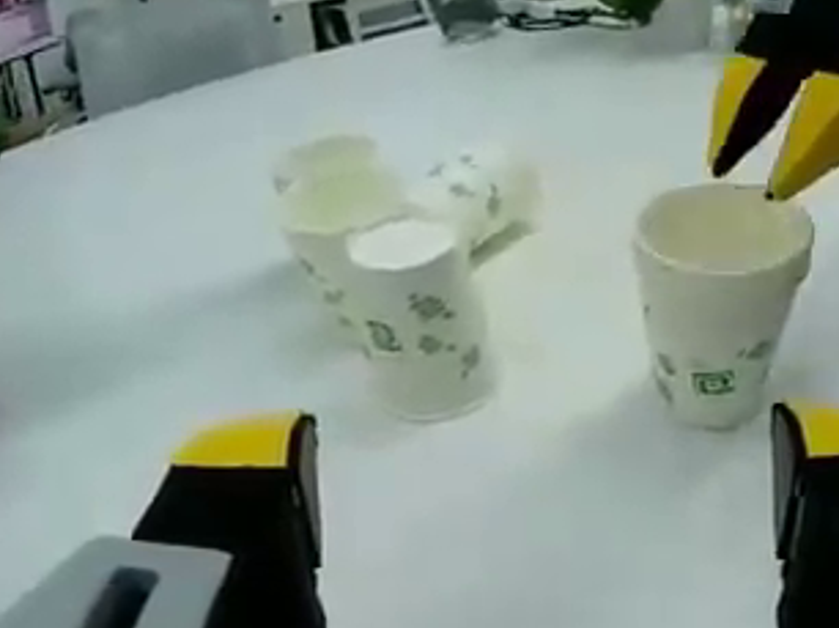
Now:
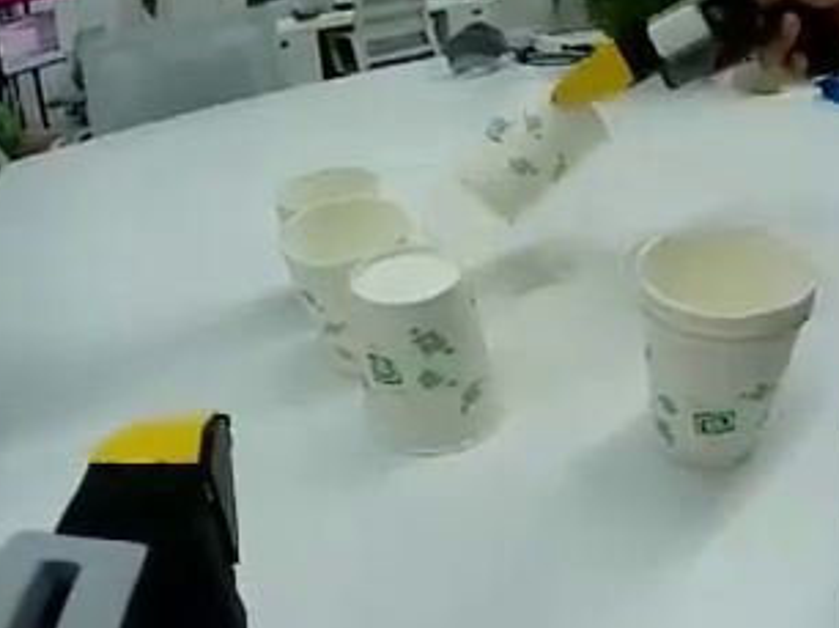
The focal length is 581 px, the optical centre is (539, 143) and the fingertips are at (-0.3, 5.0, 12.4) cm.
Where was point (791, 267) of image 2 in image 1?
[784, 225]
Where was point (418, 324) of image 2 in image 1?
[415, 290]
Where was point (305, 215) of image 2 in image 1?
[303, 185]
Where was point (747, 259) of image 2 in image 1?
[740, 217]
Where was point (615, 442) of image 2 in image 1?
[615, 402]
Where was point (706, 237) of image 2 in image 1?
[699, 195]
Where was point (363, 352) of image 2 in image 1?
[363, 320]
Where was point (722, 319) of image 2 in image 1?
[718, 277]
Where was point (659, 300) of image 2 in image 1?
[655, 258]
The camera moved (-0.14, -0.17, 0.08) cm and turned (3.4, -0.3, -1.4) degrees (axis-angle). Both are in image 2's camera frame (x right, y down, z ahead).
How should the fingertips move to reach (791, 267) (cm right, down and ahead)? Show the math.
Match in image 1: (784, 225)
Lens distortion: too large to triangulate
Estimated depth ≈ 22.3 cm
Right of the camera ≈ 10.5 cm
Down from the camera ≈ 5.2 cm
Offset = (right, down, depth) - fingertips = (10.5, 5.2, 22.3) - (-0.3, 5.0, 12.4) = (10.8, 0.2, 9.9) cm
Would closing now pinch that exact spot? no
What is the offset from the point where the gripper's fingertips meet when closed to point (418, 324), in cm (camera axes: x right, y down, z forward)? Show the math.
Match in image 1: (415, 290)
Lens distortion: small
With the camera's turn undone = (415, 290) rotated by (-3.4, 0.3, 1.4) degrees = (412, 324)
Shift in x = 412 - 418 = -6 px, too small to triangulate
Estimated depth ≈ 23.0 cm
Right of the camera ≈ -5.1 cm
Down from the camera ≈ 7.5 cm
Offset = (right, down, depth) - fingertips = (-5.1, 7.5, 23.0) - (-0.3, 5.0, 12.4) = (-4.8, 2.5, 10.6) cm
Would closing now pinch that exact spot? no
